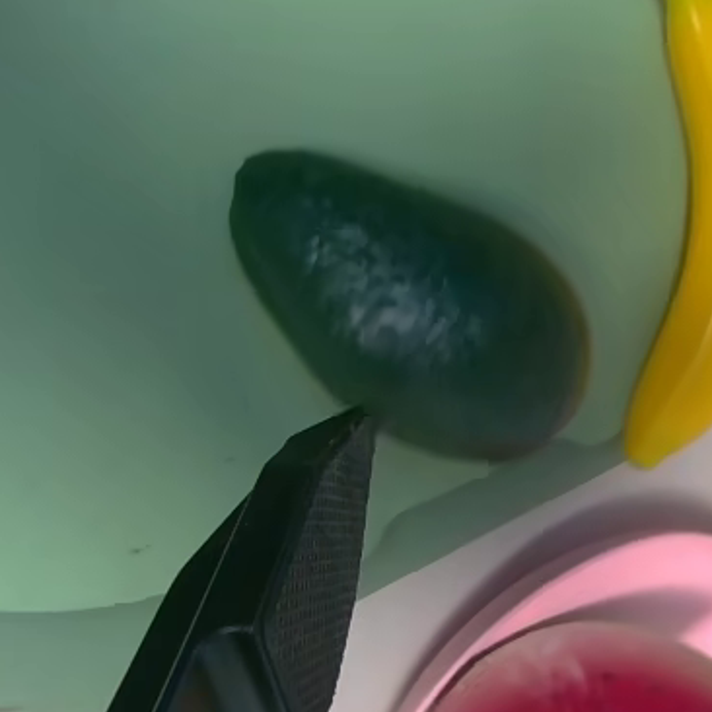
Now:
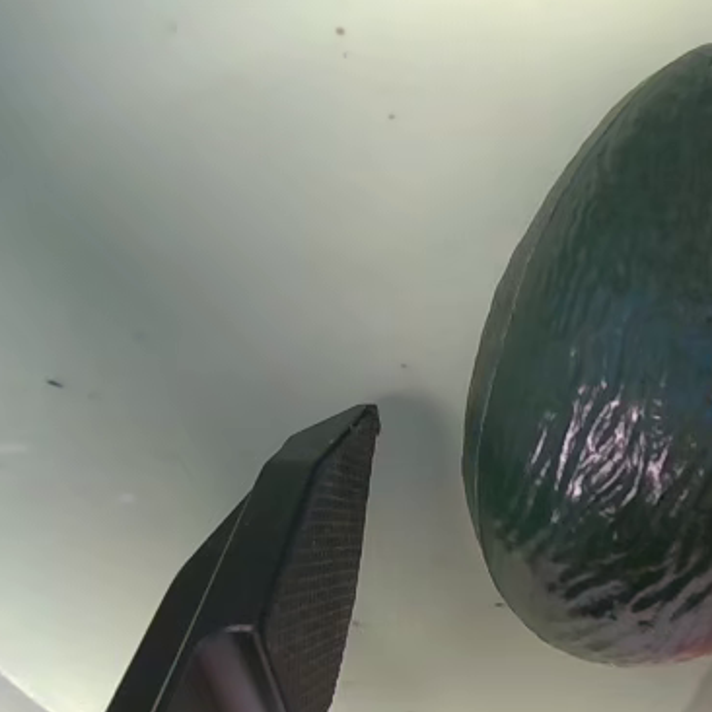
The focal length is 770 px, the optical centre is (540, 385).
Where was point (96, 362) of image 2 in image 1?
out of view
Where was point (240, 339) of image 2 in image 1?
[25, 218]
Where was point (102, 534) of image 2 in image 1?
out of view
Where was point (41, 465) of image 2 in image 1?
out of view
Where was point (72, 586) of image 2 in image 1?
out of view
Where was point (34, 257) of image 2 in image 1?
out of view
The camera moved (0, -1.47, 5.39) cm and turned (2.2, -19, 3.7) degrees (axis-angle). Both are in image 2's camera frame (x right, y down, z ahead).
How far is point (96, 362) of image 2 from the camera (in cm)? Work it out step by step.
Match in image 1: out of view, so can't triangulate
Depth by eye ≈ 12.4 cm
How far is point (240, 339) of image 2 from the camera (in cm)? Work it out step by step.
Match in image 1: (25, 218)
Lens distortion: too large to triangulate
Depth by eye ≈ 12.9 cm
